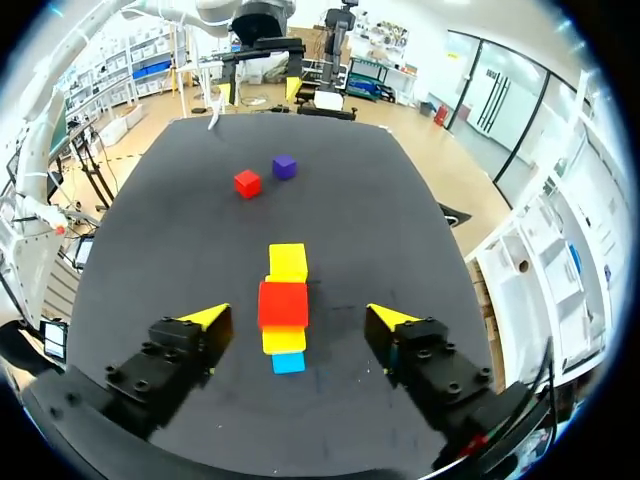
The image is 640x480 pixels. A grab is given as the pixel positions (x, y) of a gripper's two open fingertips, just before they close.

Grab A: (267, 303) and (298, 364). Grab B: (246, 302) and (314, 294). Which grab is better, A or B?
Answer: B

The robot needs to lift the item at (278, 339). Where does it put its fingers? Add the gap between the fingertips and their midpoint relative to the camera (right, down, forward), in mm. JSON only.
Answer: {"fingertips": [[246, 321], [317, 323]], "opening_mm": 55, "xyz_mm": [-19, 70, 152]}

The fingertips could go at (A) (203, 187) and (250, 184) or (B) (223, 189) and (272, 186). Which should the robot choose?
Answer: B

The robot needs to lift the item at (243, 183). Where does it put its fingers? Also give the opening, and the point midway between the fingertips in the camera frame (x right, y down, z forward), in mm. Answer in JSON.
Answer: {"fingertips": [[228, 195], [265, 178]], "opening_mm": 70, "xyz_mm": [-98, -76, 332]}

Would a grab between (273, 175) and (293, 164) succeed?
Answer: Yes

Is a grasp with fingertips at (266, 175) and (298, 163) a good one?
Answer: Yes

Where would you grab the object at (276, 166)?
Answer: [[271, 163], [297, 176]]

